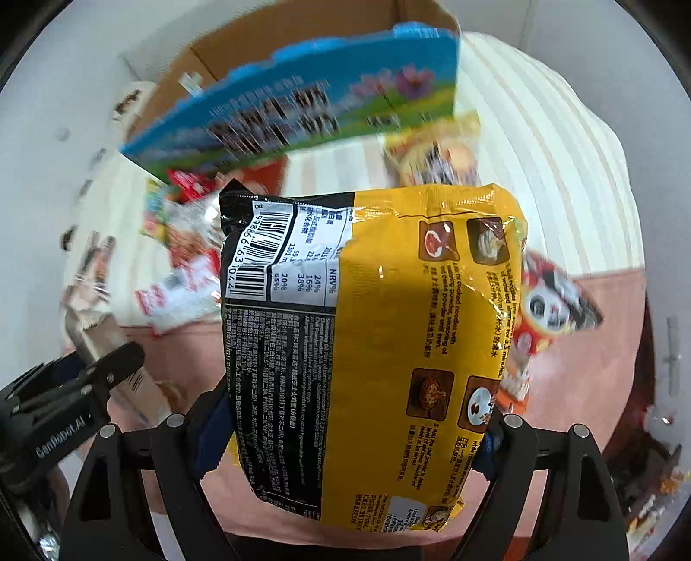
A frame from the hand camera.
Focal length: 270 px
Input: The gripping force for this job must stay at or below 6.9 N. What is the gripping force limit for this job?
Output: The gripping force limit is 6.9 N.
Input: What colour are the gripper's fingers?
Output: The gripper's fingers are black.
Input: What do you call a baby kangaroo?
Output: A baby kangaroo is called a joey.
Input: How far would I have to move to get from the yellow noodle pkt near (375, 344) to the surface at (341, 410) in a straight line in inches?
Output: Roughly 0.9 in.
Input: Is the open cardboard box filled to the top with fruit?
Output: No, no fruit can be seen in the box.
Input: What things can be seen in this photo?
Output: There is a large yellow and black food packet, a black gripper, several smaller snack packets, and an open cardboard box with a blue and green side.
